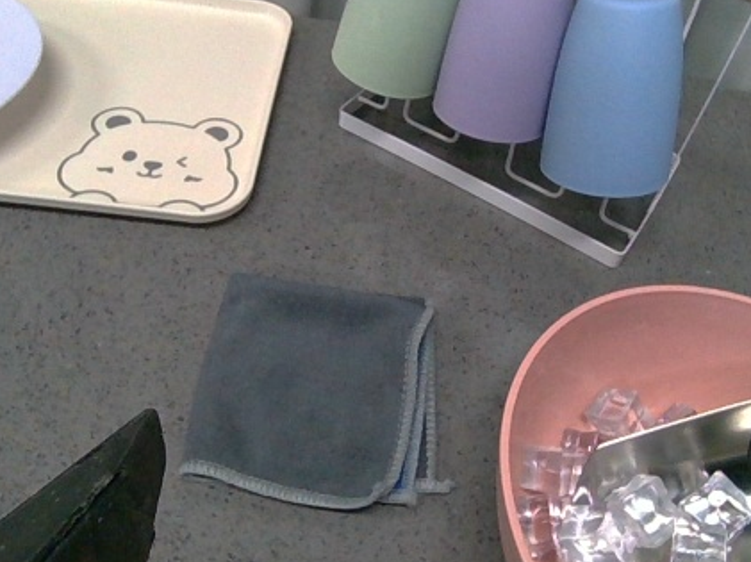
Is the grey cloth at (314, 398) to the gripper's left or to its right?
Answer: left
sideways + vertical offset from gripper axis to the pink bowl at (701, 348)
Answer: 5.7 in to the right, 5.4 in down
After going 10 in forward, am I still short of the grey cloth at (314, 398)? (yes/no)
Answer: no
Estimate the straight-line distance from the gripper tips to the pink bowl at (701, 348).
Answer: 11.2 in
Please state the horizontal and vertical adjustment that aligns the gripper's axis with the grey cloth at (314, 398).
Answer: 1.8 in to the left, 6.8 in down
